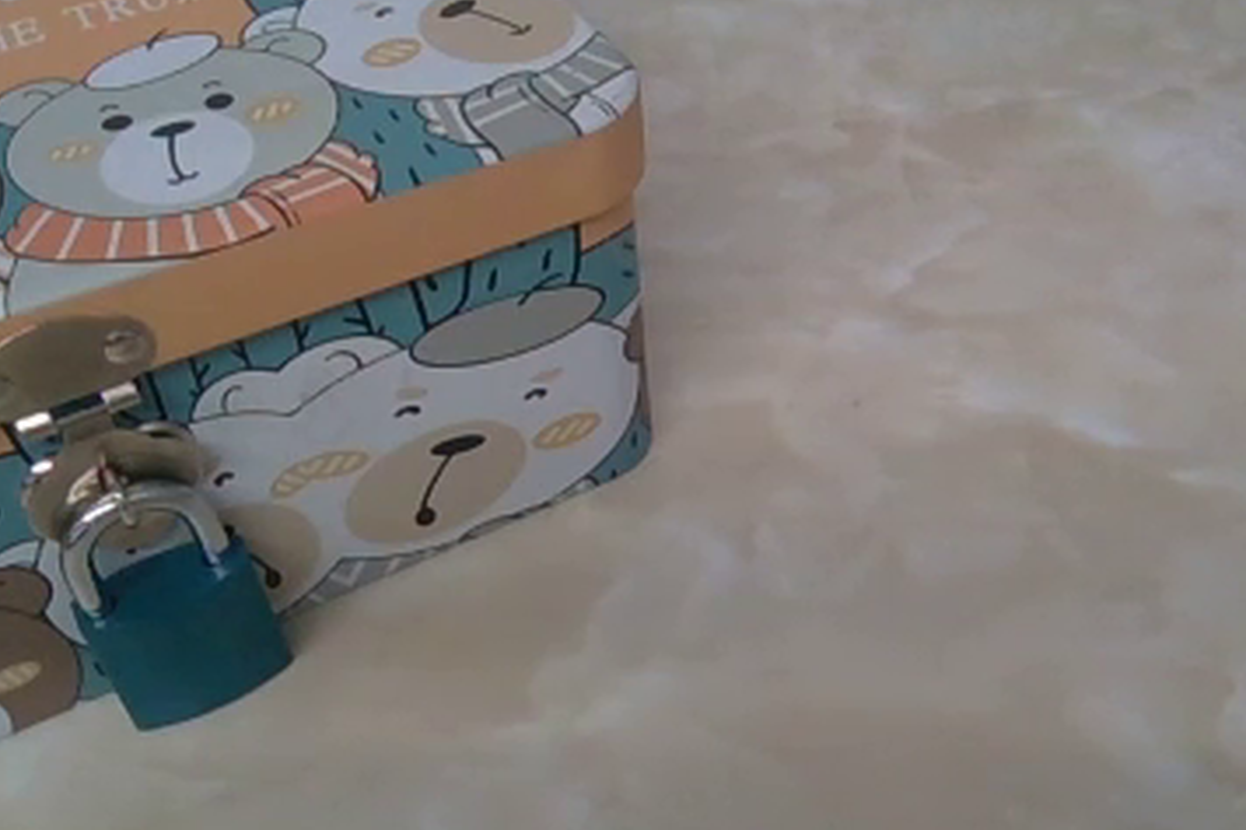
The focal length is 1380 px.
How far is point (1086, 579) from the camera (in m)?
0.226
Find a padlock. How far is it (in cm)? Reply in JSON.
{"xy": [183, 628], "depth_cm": 19.5}
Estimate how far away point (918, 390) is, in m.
0.258
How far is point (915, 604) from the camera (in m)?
0.223
